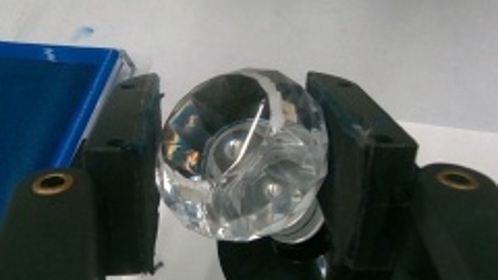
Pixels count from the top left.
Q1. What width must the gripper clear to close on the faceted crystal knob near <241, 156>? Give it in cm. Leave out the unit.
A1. 2.8

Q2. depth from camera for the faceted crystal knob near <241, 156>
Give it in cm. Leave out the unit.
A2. 7.1

